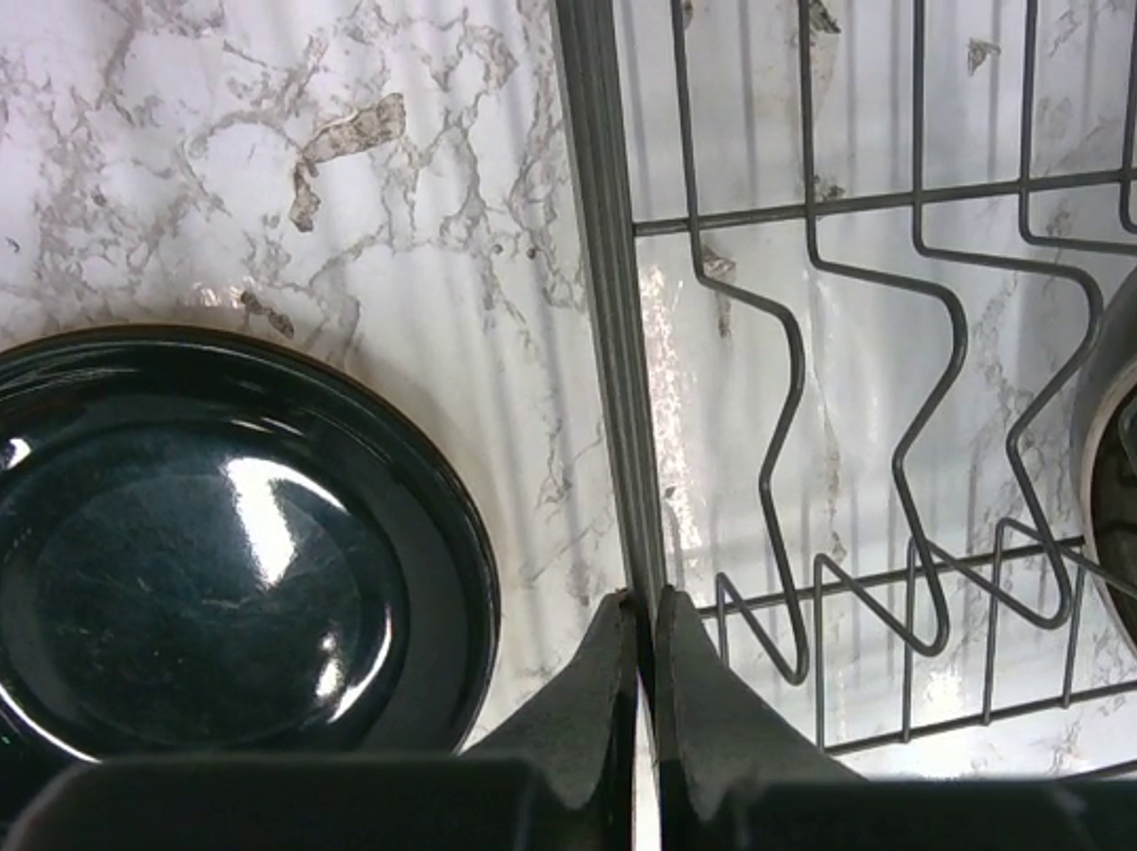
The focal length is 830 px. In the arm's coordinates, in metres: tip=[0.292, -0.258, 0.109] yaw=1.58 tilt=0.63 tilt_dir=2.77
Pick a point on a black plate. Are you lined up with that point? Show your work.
Black plate: pixel (229, 554)
Going straight down, the gripper lands at: (567, 479)
Error right in the image ~ -0.090 m
Error up in the image ~ -0.011 m
Image right, in the arm's axes = (cos(yaw), sin(yaw)) = (cos(1.58), sin(1.58)) = (-0.009, 1.000)
Image up, in the arm's axes = (-sin(yaw), cos(yaw)) = (-1.000, -0.009)
Move = error right * image right + error up * image up = -0.090 * (-0.009, 1.000) + (-0.011) * (-1.000, -0.009) = (0.012, -0.090) m
New position = tip + move = (0.292, -0.258) + (0.012, -0.090) = (0.304, -0.348) m
Distance to move = sqrt(0.012**2 + (-0.090)**2) = 0.091 m
Lined up (within 0.02 m)? 0.091 >= 0.02, so no
